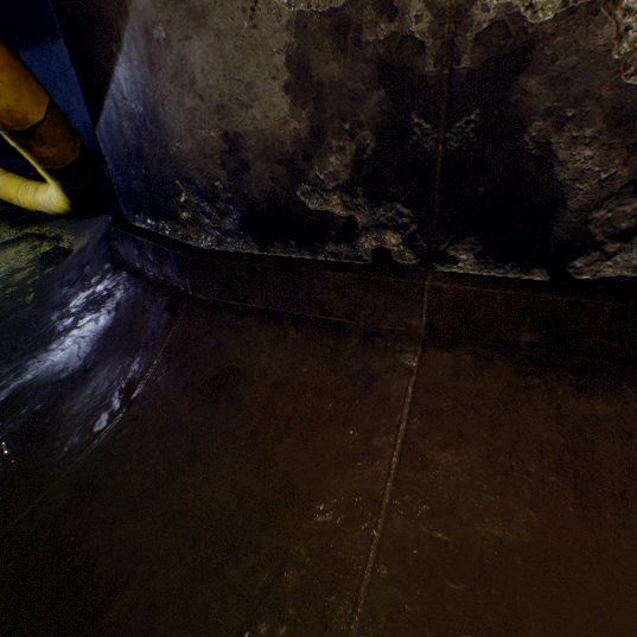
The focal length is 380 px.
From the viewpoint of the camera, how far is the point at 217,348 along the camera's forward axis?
1.77 metres

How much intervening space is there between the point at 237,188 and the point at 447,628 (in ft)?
5.56

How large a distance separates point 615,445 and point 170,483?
149cm

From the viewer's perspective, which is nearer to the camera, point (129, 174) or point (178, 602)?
point (178, 602)

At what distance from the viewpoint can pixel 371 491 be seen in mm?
1296

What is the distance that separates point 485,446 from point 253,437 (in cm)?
83

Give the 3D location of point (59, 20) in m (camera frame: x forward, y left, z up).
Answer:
(1.92, 1.40, 1.61)

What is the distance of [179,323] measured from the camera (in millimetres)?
1909

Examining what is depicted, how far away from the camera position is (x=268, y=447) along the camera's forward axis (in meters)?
1.46

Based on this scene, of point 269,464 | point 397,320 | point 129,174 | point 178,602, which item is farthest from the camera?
point 129,174

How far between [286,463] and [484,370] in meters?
0.80

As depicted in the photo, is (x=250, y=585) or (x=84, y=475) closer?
(x=250, y=585)

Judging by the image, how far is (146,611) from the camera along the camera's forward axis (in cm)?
112

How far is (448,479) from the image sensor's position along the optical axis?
1.27 metres

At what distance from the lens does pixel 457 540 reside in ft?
3.84

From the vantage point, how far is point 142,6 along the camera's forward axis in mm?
1418

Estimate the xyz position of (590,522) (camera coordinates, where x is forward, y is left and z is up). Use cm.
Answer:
(113, -76, -57)

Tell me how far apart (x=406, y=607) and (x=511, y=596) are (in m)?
0.28

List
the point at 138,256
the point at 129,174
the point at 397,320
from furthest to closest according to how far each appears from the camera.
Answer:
the point at 138,256, the point at 129,174, the point at 397,320

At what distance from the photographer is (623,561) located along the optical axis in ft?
3.51

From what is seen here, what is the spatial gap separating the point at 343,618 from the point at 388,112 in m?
1.55

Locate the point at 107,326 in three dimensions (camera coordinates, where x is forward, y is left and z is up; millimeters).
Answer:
(2161, 1230, -44)

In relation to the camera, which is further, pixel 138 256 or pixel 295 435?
pixel 138 256
